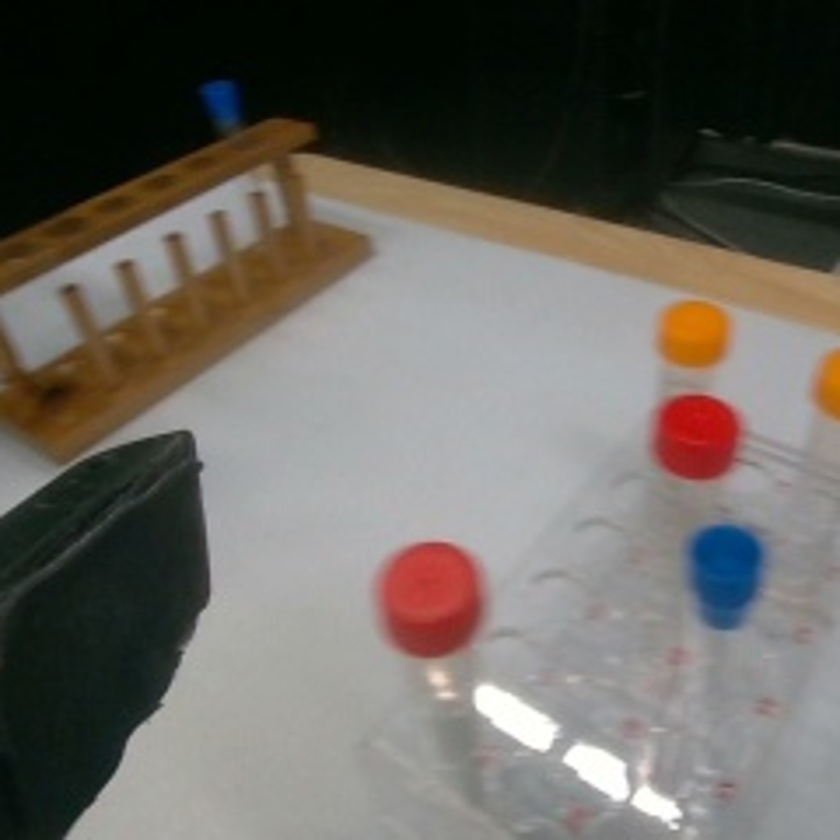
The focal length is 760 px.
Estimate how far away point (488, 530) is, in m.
0.32
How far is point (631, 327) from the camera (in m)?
0.43
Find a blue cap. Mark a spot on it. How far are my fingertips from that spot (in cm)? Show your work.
Where the fingertips would meet: pixel (556, 463), depth ≈ 11.2 cm
Blue cap: pixel (726, 551), depth ≈ 16.0 cm
Forward = object depth − fingertip depth = 16.0 − 11.2 = 4.8 cm
Right of the fingertips ≈ 4.0 cm
Down from the fingertips ≈ 2.1 cm
Total distance = √(forward² + right² + down²) = √(4.8² + 4.0² + 2.1²) = 6.6 cm
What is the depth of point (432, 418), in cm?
38.4
